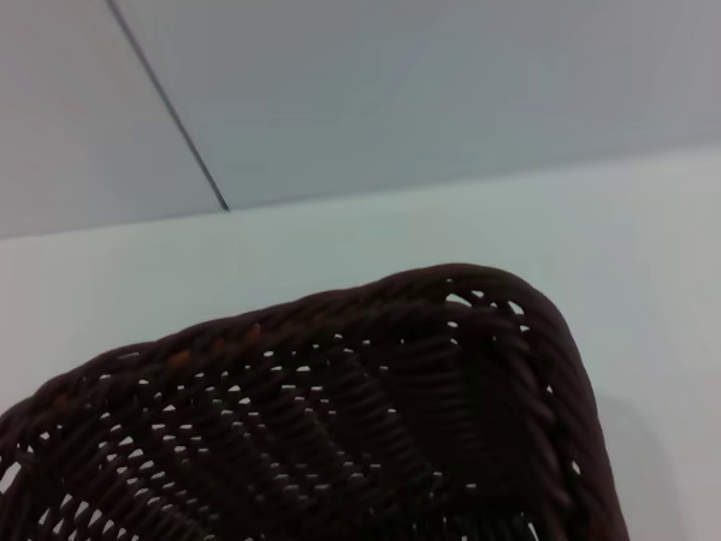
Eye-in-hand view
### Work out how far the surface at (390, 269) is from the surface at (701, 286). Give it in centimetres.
About 14.5 centimetres, straight-line.

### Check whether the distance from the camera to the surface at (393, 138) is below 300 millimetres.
no

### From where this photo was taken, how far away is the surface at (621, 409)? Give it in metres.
Approximately 0.344 metres.

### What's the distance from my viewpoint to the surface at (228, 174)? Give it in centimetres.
About 47.5 centimetres.

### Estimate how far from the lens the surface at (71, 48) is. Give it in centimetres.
It's 41.8 centimetres away.

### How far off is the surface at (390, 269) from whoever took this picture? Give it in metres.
Estimated at 0.431 metres.

